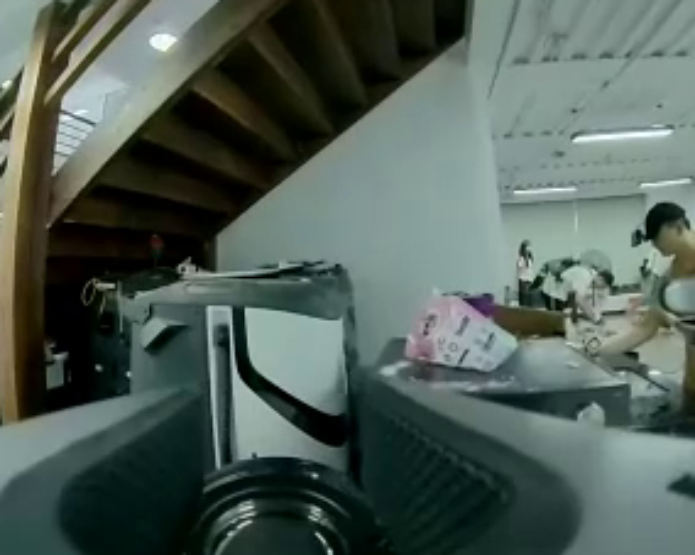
1. In terms of depth, which comes first from the camera: the spot at pixel x=316, y=323 or the spot at pixel x=595, y=138?
a. the spot at pixel x=595, y=138 b. the spot at pixel x=316, y=323
b. the spot at pixel x=316, y=323
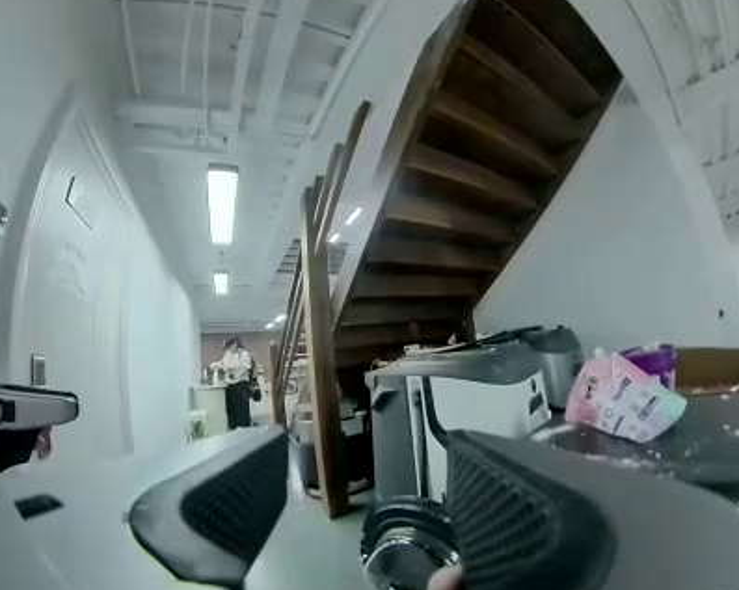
2. In terms of depth, which comes first from the camera: the spot at pixel x=363, y=367 or the spot at pixel x=494, y=66?
a. the spot at pixel x=494, y=66 b. the spot at pixel x=363, y=367
a. the spot at pixel x=494, y=66
